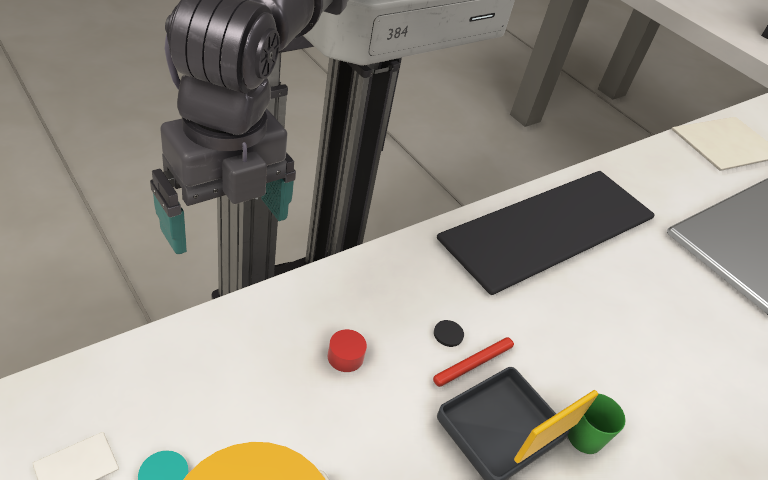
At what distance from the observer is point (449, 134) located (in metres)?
2.688

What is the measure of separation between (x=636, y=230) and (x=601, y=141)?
1719 mm

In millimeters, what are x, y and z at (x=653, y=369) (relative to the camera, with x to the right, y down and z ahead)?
(415, 200, 1005)

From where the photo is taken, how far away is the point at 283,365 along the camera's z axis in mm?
900

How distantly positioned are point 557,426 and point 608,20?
355.3cm

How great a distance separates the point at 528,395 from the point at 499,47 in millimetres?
2714

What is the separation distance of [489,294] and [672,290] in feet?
1.122

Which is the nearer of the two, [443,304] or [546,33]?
[443,304]

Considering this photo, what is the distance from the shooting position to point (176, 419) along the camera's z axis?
0.818m

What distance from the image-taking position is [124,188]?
7.056 feet

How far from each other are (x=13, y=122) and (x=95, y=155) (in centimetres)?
33.8

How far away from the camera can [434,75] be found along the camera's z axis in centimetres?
301.0

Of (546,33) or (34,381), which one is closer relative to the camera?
(34,381)

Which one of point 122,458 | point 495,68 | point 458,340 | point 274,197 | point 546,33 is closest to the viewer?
point 274,197

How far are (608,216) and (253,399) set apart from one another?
752 mm

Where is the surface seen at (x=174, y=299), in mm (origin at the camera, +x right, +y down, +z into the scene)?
(-599, 170, 1865)

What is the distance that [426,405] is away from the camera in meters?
0.892

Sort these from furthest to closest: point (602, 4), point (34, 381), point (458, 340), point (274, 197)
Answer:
point (602, 4)
point (458, 340)
point (34, 381)
point (274, 197)

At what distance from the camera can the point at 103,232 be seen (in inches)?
78.38

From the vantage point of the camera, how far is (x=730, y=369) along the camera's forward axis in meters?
1.031

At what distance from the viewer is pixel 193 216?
6.929 feet

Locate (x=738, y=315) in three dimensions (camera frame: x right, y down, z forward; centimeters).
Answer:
(61.0, 13.0, 112.2)

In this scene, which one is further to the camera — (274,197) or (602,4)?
(602,4)
